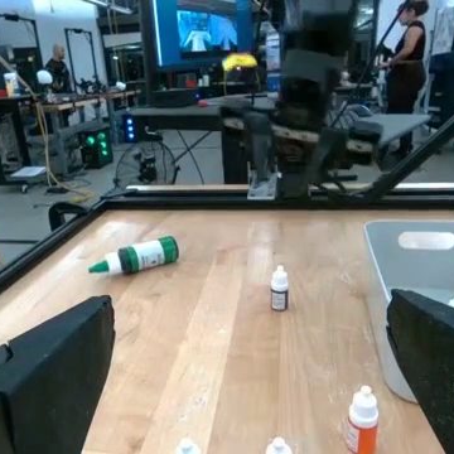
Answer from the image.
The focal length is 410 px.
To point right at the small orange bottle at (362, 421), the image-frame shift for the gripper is down.
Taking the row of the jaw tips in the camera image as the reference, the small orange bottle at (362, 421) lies below it.
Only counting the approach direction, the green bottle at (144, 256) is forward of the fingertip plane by 40.0 cm.
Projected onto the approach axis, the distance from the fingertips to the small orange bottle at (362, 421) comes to 10.6 cm.
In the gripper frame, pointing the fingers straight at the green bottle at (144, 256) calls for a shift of 9.9 cm left and 16.1 cm down.
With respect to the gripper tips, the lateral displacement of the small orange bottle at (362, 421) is 8.7 cm right.
